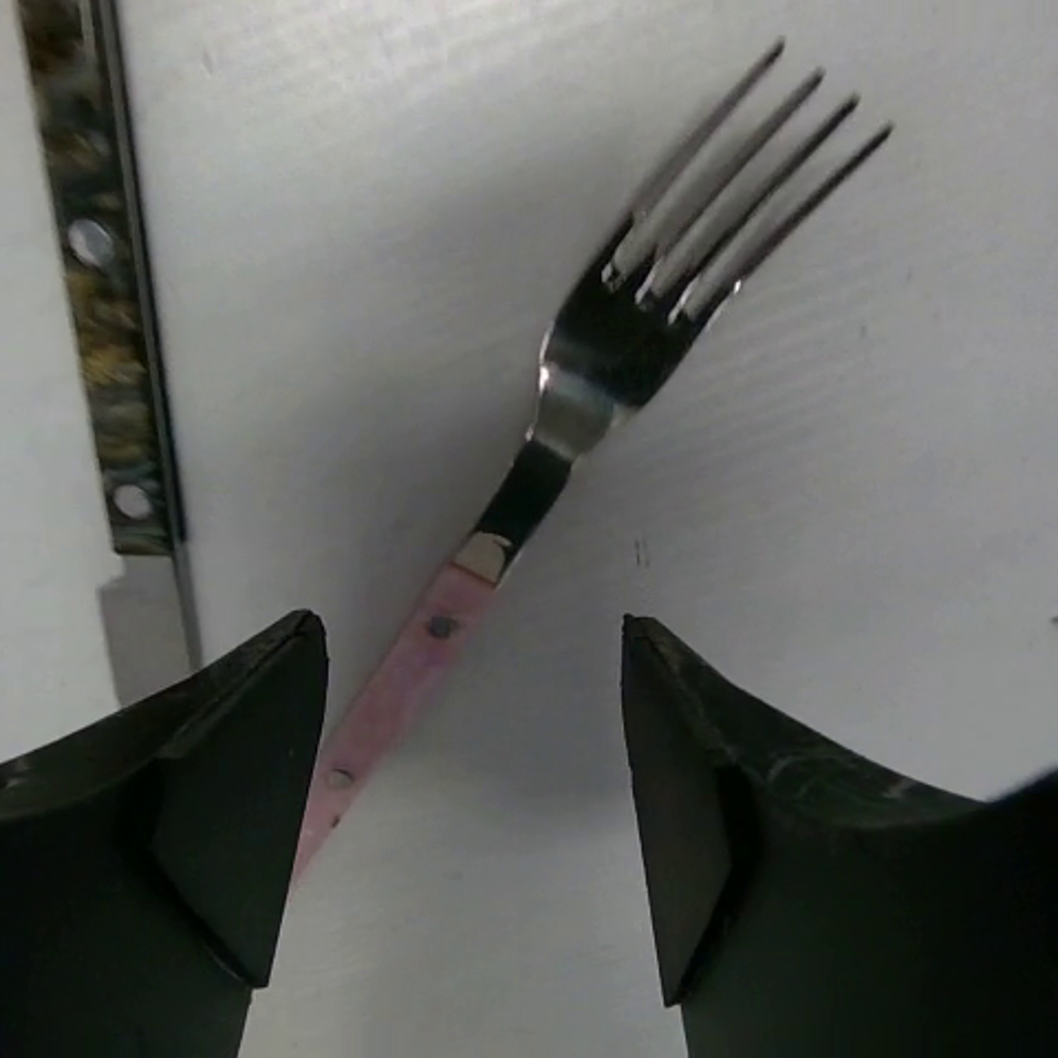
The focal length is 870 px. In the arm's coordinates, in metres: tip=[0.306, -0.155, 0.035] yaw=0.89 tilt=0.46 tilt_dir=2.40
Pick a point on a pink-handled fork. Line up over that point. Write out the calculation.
Pink-handled fork: pixel (662, 309)
Where the gripper would land: (471, 569)
Offset right in the picture: about 0.034 m
Offset up in the picture: about 0.050 m
Picture right, in the arm's axes = (cos(yaw), sin(yaw)) = (cos(0.89), sin(0.89)) = (0.629, 0.777)
Picture up, in the arm's axes = (-sin(yaw), cos(yaw)) = (-0.777, 0.629)
Move = offset right * picture right + offset up * picture up = 0.034 * (0.629, 0.777) + 0.050 * (-0.777, 0.629) = (-0.017, 0.058) m
New position = tip + move = (0.306, -0.155) + (-0.017, 0.058) = (0.289, -0.097) m
Distance to move = sqrt((-0.017)^2 + 0.058^2) = 0.060 m
Already lined up (within 0.02 m)? 0.060 >= 0.02, so no
